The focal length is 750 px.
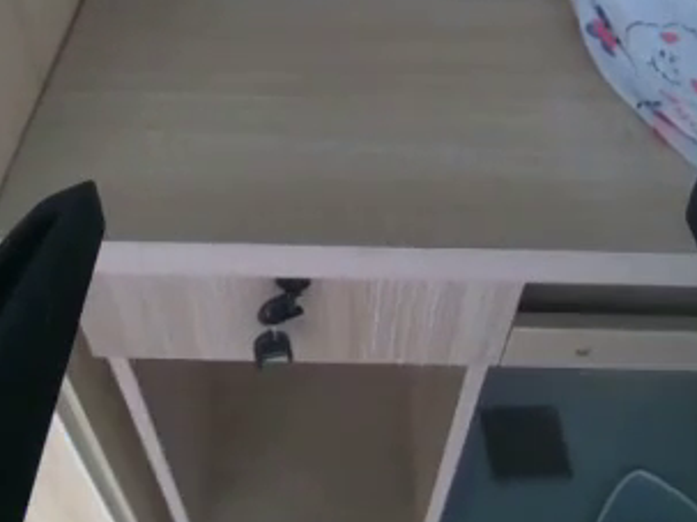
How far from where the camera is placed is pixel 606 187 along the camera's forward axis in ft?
1.54

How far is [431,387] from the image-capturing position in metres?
0.83

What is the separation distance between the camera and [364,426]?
3.276ft

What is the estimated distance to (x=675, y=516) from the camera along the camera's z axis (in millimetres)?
1102

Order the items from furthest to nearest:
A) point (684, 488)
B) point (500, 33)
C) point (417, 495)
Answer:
point (684, 488) > point (417, 495) > point (500, 33)

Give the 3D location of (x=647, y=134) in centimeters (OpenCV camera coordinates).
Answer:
(19.7, -8.2, 50.2)

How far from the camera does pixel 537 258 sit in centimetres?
43.6

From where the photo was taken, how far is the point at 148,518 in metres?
0.84

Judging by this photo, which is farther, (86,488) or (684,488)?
(684,488)

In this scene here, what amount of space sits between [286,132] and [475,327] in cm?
18.2

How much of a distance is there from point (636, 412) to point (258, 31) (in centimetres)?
91.4

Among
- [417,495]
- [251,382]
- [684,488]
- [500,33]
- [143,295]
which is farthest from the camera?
[684,488]

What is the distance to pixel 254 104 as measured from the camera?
1.656 ft

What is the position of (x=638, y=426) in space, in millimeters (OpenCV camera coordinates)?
(443, 255, 1183)

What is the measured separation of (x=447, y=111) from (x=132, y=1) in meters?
0.27

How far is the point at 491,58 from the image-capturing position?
54.8cm

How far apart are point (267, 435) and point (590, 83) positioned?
0.63 meters

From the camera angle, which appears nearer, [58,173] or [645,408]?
[58,173]

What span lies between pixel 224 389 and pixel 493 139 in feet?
2.08

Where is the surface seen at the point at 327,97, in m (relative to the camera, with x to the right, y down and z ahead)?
(-0.014, -0.109, 0.513)

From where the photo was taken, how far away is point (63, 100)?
1.646ft

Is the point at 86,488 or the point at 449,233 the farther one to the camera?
the point at 86,488

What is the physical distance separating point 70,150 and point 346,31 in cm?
22.1
